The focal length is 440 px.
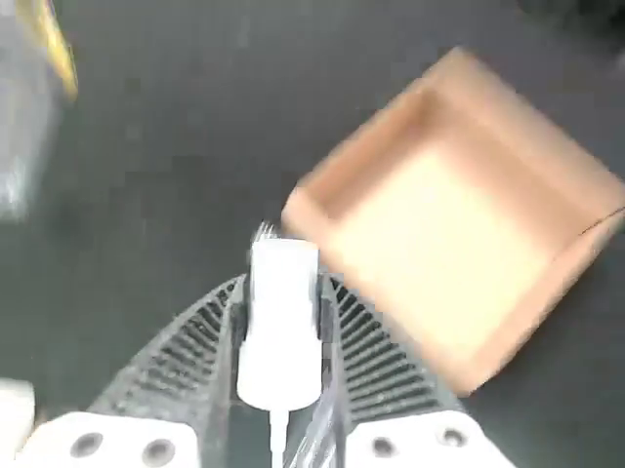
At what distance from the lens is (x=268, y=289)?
13.0 centimetres

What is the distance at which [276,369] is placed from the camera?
0.127 m

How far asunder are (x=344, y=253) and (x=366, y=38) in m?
0.177

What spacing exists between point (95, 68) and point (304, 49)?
0.503 feet

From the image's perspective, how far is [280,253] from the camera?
0.429ft

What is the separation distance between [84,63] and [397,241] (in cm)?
26.2

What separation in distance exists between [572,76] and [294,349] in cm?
30.3

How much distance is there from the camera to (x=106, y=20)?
0.336m

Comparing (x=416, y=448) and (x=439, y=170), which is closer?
(x=416, y=448)

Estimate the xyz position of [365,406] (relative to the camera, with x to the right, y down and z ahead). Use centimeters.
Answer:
(0.9, 3.4, 8.7)

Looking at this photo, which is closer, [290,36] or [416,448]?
[416,448]

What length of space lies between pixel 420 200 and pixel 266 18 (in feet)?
0.603

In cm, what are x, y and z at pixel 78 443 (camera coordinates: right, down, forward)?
(-4.1, 3.5, 7.4)

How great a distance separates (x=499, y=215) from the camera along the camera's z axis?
0.289m

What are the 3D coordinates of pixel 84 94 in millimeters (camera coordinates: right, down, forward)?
(-169, -101, 316)

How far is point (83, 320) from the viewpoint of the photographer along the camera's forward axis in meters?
0.268

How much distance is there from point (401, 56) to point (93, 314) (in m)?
0.273

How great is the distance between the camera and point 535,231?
0.286 meters

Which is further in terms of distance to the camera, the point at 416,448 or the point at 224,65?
the point at 224,65

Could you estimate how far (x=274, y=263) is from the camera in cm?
13.0

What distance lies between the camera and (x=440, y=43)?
328 mm
